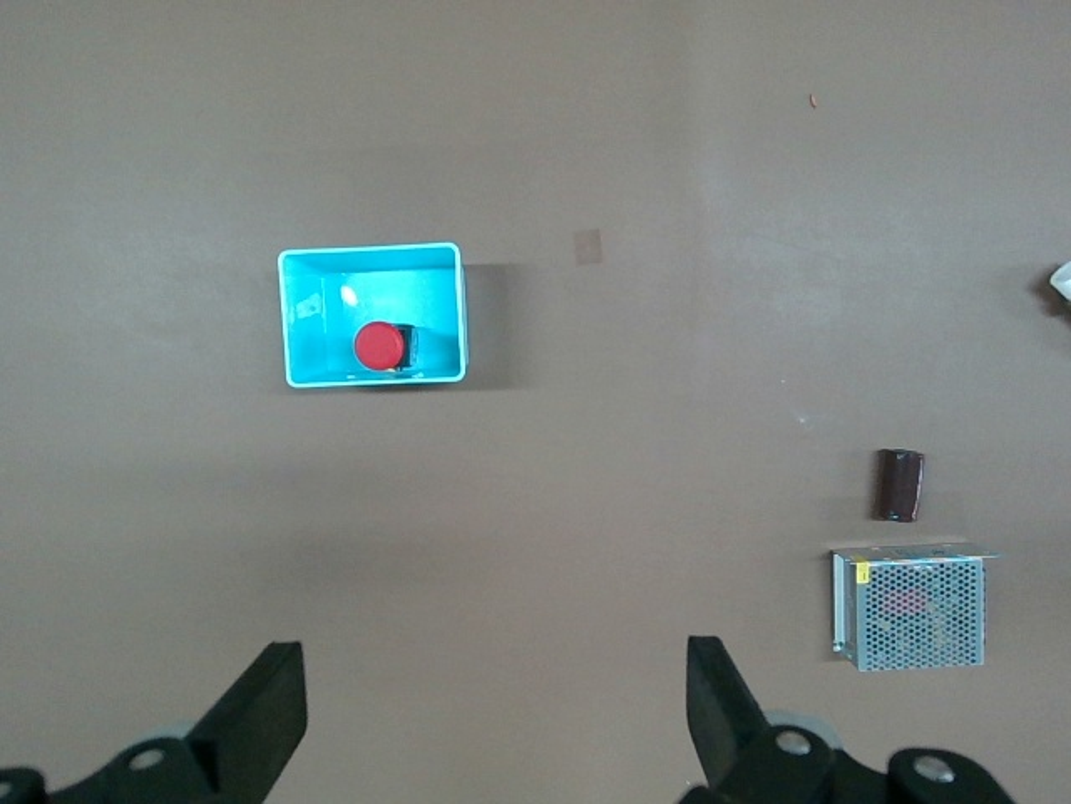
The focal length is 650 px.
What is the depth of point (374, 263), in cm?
55.3
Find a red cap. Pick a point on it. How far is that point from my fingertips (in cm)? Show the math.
Where the fingertips would meet: at (500, 654), depth ≈ 16.4 cm
Red cap: at (380, 342), depth ≈ 50.7 cm
Forward = object depth − fingertip depth = 50.7 − 16.4 = 34.3 cm
Right of the fingertips ≈ -11.5 cm
Down from the fingertips ≈ -11.4 cm
Straight-line distance = √(forward² + right² + down²) = √(34.3² + (-11.5)² + (-11.4)²) = 37.9 cm
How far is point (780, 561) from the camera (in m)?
0.59
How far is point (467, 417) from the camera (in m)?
0.59
